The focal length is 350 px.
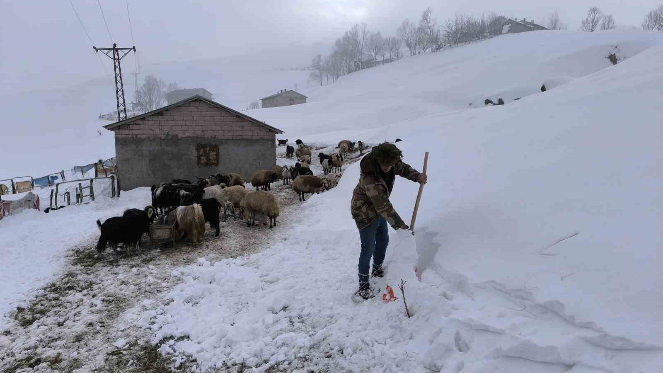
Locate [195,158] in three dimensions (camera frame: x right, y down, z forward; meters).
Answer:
(-6.03, -1.24, 15.60)

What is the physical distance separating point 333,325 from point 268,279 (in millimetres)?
1834

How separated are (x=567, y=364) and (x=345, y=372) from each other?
6.24 feet

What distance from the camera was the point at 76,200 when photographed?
15.1 meters

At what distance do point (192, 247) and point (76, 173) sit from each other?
21253 mm

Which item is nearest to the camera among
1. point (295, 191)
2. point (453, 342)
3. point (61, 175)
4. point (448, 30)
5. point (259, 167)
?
point (453, 342)

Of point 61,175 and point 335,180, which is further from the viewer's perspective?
point 61,175

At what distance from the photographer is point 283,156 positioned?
23.6 metres

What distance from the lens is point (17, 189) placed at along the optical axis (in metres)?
18.5

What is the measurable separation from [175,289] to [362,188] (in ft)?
11.7

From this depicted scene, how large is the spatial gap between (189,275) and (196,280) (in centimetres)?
31

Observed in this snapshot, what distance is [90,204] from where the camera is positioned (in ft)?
39.5

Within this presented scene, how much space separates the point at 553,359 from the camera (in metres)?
2.65

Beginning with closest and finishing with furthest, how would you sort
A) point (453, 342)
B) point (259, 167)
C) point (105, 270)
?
point (453, 342) → point (105, 270) → point (259, 167)

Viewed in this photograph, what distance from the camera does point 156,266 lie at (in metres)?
6.85

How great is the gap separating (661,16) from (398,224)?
93.6m

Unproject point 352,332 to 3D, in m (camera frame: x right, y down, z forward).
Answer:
(0.23, 1.65, 3.97)

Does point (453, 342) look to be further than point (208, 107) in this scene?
No

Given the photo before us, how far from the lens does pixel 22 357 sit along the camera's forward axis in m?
4.17

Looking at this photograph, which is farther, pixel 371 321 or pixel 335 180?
pixel 335 180

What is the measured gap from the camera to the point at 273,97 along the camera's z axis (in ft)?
200

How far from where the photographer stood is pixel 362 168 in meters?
4.12

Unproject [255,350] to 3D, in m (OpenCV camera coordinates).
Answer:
(-0.84, 1.81, 3.88)
